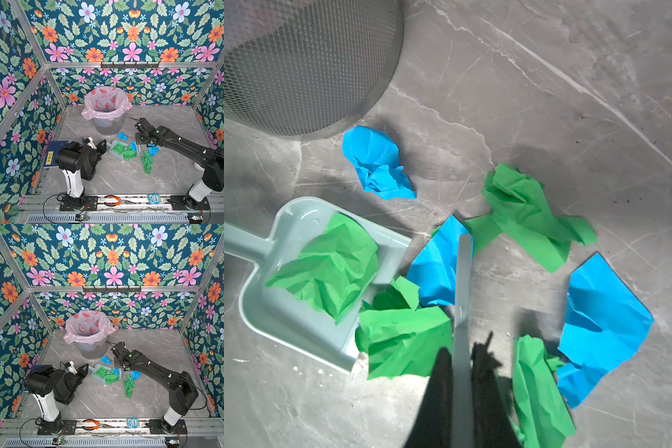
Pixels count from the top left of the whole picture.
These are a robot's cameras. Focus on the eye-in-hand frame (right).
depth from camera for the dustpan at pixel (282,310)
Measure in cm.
Its depth is about 24.4 centimeters.
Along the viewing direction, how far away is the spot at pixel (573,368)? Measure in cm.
Around 20.4 centimeters.
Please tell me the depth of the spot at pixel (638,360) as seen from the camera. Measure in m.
About 0.210 meters.
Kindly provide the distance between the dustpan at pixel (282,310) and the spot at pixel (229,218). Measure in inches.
Roughly 4.8 inches in a straight line.
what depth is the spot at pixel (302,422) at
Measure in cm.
Looks like 25.4 centimeters.
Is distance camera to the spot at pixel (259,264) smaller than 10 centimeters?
No
